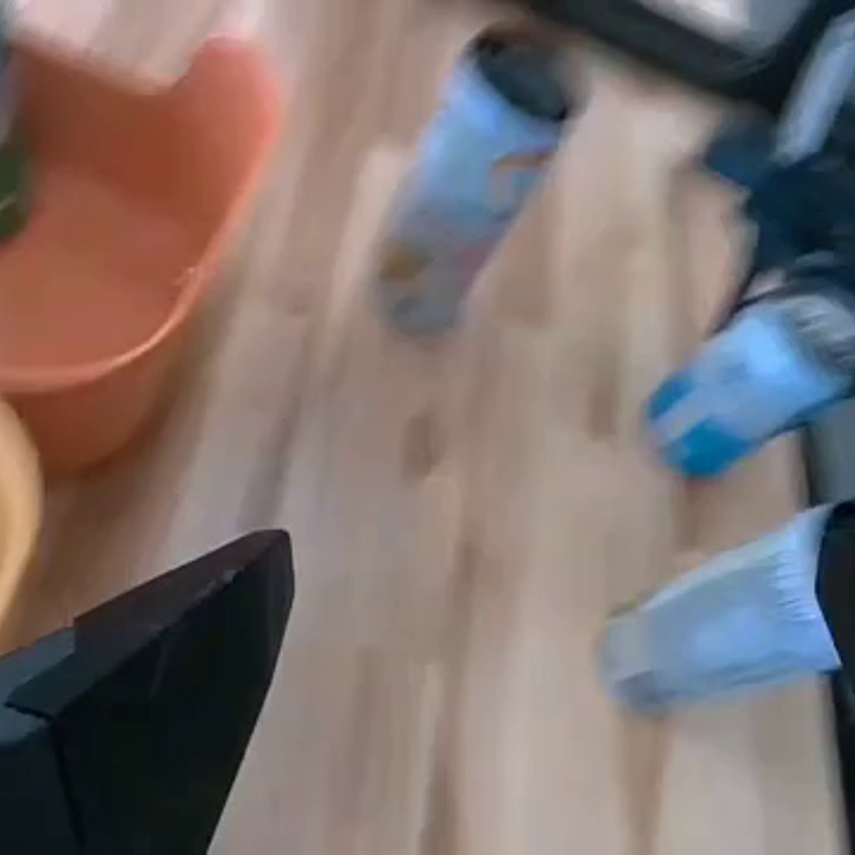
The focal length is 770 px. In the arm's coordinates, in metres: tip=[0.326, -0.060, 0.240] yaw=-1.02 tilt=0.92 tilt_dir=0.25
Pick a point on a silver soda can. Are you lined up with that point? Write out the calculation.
Silver soda can: pixel (495, 134)
Where the gripper would land if lowered vertically: (299, 765)
Offset right in the picture ~ 0.028 m
Offset up in the picture ~ 0.223 m
Picture right, in the arm's axes = (cos(yaw), sin(yaw)) = (cos(-1.02), sin(-1.02)) = (0.523, -0.852)
Picture up, in the arm's axes = (-sin(yaw), cos(yaw)) = (0.852, 0.523)
Move = offset right * picture right + offset up * picture up = 0.028 * (0.523, -0.852) + 0.223 * (0.852, 0.523) = (0.205, 0.093) m
New position = tip + move = (0.326, -0.060) + (0.205, 0.093) = (0.531, 0.033) m
Distance to move = sqrt(0.205**2 + 0.093**2) = 0.225 m
Lined up (within 0.02 m)? 0.225 >= 0.02, so no
